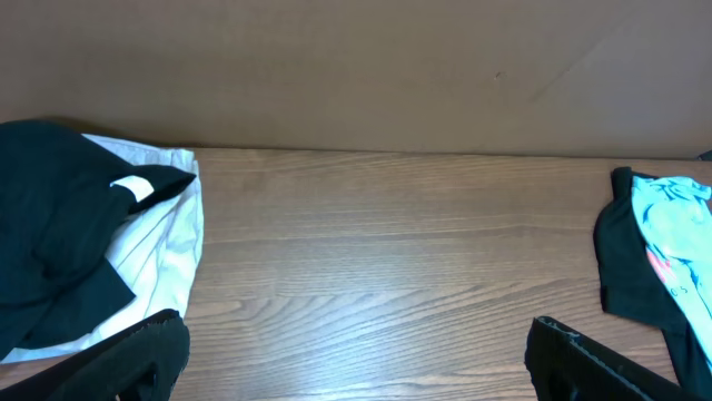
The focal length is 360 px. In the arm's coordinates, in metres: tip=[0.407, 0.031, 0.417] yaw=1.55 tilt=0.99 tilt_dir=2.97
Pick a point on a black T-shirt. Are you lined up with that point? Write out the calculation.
Black T-shirt: at (56, 245)
Going straight down, the gripper lands at: (280, 388)
Error right in the picture ~ -0.229 m
Error up in the picture ~ 0.112 m
Picture right, in the arm's axes = (cos(yaw), sin(yaw)) = (cos(1.55), sin(1.55)) = (0.021, 1.000)
Picture up, in the arm's axes = (-sin(yaw), cos(yaw)) = (-1.000, 0.021)
Move = error right * picture right + error up * picture up = -0.229 * (0.021, 1.000) + 0.112 * (-1.000, 0.021) = (-0.117, -0.227) m
New position = tip + move = (0.407, 0.031) + (-0.117, -0.227) = (0.290, -0.196) m
Length of the move = sqrt((-0.117)**2 + (-0.227)**2) = 0.255 m
Lined up (within 0.02 m)? 0.255 >= 0.02, so no
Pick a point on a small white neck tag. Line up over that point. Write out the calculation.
Small white neck tag: at (135, 186)
Going straight down, the gripper lands at: (280, 388)
Error right in the picture ~ -0.180 m
Error up in the picture ~ 0.183 m
Picture right, in the arm's axes = (cos(yaw), sin(yaw)) = (cos(1.55), sin(1.55)) = (0.021, 1.000)
Picture up, in the arm's axes = (-sin(yaw), cos(yaw)) = (-1.000, 0.021)
Move = error right * picture right + error up * picture up = -0.180 * (0.021, 1.000) + 0.183 * (-1.000, 0.021) = (-0.187, -0.176) m
New position = tip + move = (0.407, 0.031) + (-0.187, -0.176) = (0.220, -0.145) m
Length of the move = sqrt((-0.187)**2 + (-0.176)**2) = 0.257 m
Lined up before moving (within 0.02 m)? 0.257 >= 0.02, so no
